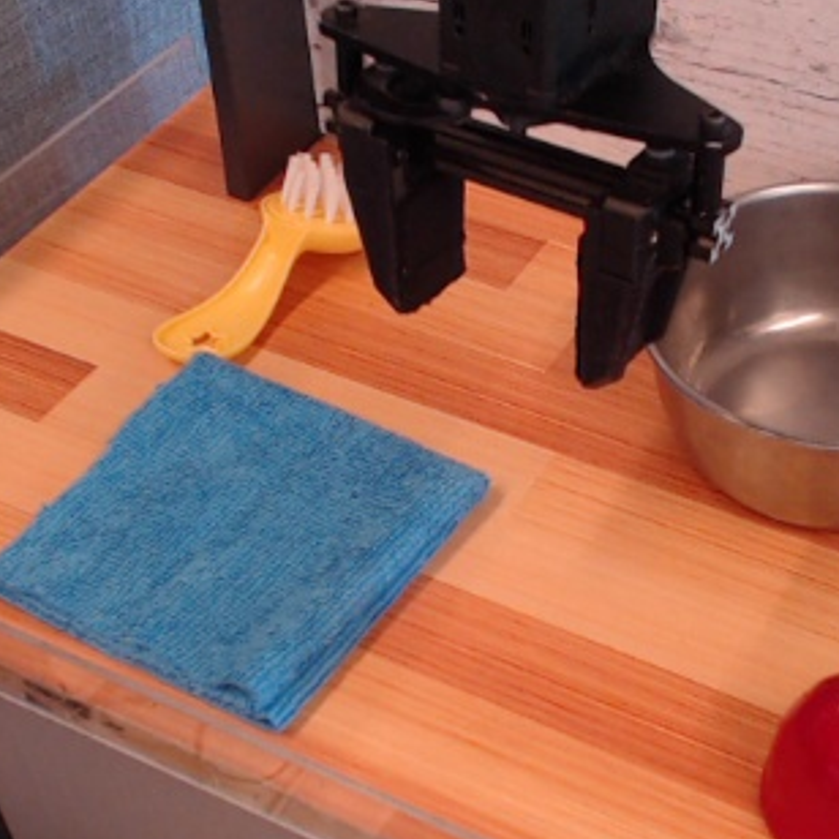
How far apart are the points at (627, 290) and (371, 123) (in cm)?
6.9
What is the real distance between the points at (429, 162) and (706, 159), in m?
0.071
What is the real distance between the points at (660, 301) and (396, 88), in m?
0.076
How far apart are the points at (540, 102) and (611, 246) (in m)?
0.033
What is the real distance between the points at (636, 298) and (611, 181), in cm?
2.5
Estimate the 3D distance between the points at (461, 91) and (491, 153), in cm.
1.9
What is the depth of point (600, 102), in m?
0.342
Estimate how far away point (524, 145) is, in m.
0.363
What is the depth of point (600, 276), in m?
0.353
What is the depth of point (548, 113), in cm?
34.0
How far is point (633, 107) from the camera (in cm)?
34.0
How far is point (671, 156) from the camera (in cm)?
34.7
